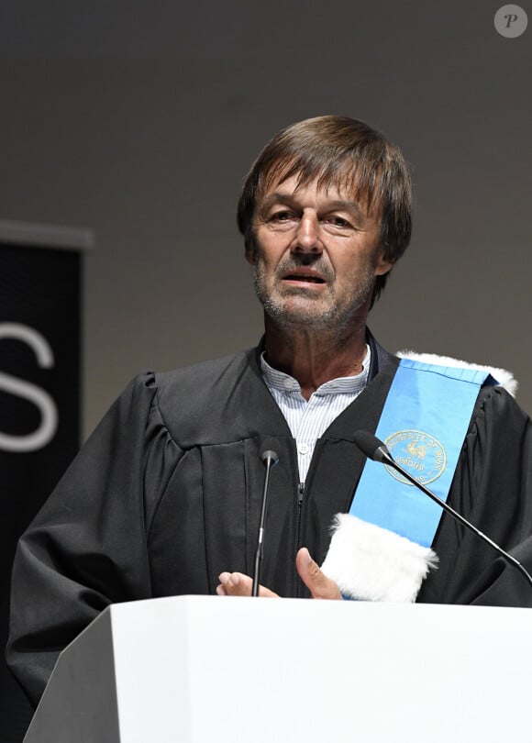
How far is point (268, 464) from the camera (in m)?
4.867
